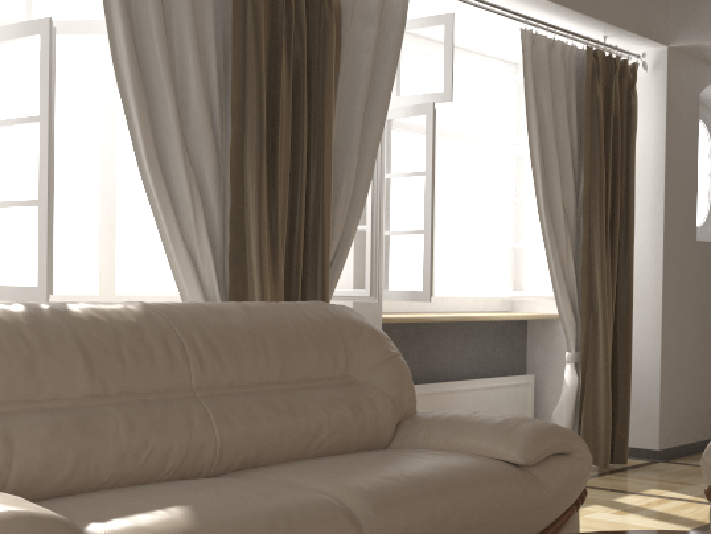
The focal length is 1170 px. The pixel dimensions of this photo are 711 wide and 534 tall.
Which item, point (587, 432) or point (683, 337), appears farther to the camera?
point (683, 337)

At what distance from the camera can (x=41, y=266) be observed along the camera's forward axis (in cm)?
391

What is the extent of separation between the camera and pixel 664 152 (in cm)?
638

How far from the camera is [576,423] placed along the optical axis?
19.8 feet

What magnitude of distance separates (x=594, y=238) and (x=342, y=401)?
2.87 meters

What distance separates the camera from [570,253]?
234 inches

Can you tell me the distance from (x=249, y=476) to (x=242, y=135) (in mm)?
1561

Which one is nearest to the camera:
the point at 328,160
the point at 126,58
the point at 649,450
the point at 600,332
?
the point at 126,58

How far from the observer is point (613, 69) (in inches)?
239

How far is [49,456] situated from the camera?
2.71 metres

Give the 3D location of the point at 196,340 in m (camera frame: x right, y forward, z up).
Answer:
(-0.42, 3.22, -0.20)

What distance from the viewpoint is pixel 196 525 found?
8.01ft

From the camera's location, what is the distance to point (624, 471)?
6.00m

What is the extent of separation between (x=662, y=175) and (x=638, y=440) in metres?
1.49

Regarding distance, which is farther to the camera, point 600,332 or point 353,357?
point 600,332

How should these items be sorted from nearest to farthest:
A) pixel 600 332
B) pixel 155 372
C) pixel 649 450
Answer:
pixel 155 372 → pixel 600 332 → pixel 649 450

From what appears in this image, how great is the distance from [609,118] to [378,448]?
3089mm

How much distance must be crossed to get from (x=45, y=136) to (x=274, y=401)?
4.13 feet

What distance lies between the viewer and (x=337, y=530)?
2663 mm

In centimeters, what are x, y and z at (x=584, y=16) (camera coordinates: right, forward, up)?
(113, 576, 124)

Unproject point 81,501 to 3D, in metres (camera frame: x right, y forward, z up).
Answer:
(-0.59, 2.60, -0.51)

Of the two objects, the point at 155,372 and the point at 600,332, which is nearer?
the point at 155,372

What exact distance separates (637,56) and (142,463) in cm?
431
